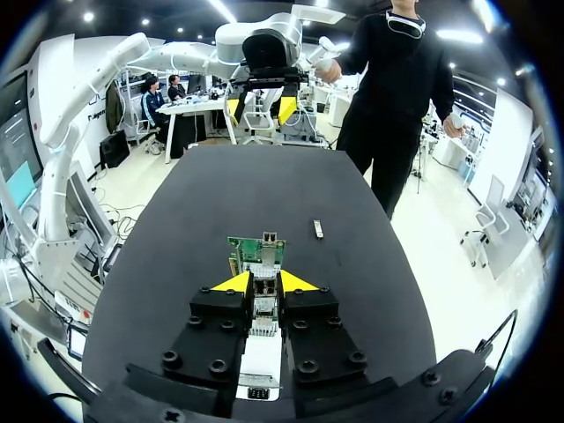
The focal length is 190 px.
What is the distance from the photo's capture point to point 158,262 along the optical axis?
326mm

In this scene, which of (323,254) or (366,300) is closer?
(366,300)

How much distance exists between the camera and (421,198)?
5.989 feet

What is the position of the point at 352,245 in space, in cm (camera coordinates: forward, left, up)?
(37.3, -17.4, -8.5)

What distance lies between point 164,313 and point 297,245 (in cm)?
29.3

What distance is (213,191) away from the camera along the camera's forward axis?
505 millimetres

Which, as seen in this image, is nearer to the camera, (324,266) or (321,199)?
(324,266)

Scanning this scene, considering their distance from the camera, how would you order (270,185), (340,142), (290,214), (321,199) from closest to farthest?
(290,214) → (321,199) → (270,185) → (340,142)

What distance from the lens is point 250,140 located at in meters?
2.457

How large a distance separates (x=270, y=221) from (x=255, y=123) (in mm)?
2205

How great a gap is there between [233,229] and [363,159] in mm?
798

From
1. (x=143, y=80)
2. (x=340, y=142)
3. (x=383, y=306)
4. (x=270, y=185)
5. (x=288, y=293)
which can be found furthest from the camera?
(x=143, y=80)

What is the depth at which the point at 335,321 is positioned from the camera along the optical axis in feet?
0.221

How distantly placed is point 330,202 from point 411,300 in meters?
0.323

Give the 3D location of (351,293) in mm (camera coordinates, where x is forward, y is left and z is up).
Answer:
(288, -143, -158)

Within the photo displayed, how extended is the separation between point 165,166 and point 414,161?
3819mm

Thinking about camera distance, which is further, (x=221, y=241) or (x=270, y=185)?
(x=270, y=185)

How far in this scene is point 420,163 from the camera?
2.301 metres

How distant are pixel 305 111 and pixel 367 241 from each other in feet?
7.540

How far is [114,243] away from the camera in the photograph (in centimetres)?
113.9

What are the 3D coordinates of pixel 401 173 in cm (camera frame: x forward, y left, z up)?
(75.5, -64.4, 16.4)

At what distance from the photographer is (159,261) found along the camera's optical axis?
328mm

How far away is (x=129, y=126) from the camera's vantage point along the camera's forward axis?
8.158 feet
